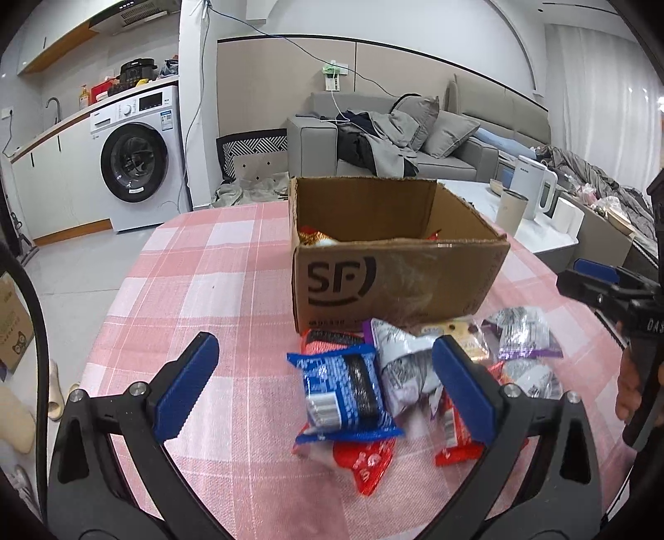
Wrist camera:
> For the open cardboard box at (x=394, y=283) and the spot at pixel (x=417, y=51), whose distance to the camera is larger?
the spot at pixel (x=417, y=51)
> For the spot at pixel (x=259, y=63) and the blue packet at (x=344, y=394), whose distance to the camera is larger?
the spot at pixel (x=259, y=63)
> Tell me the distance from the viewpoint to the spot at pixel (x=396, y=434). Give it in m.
0.155 m
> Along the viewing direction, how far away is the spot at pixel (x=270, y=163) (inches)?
88.1 in
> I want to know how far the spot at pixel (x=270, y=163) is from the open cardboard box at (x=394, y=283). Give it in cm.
229.9 cm
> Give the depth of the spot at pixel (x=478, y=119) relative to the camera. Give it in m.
2.014 m
